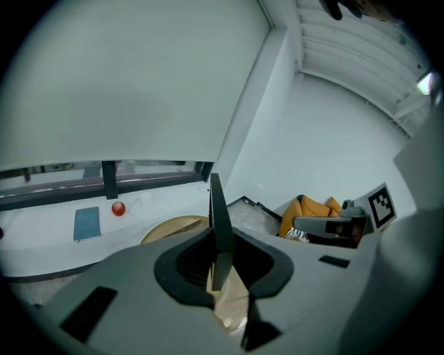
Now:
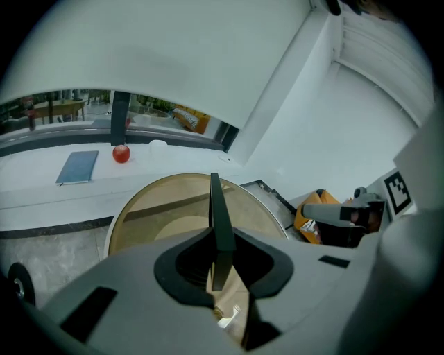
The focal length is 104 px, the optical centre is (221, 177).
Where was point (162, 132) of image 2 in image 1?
[147, 176]
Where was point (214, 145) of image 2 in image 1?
[194, 177]
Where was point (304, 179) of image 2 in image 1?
[284, 189]
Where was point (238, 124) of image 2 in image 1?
[211, 159]
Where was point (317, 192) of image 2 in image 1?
[297, 198]
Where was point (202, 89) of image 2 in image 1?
[173, 143]
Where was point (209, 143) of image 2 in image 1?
[189, 176]
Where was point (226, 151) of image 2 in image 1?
[206, 180]
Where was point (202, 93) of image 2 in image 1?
[175, 146]
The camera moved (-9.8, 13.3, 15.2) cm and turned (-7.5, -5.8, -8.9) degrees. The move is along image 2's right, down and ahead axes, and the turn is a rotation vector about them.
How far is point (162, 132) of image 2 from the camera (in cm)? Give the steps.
Same point in image 1: (147, 176)
Lens distortion: too large to triangulate
Depth: about 66.7 cm
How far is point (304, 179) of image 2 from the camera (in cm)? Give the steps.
Same point in image 1: (284, 189)
Lens distortion: too large to triangulate
Depth: about 141.5 cm
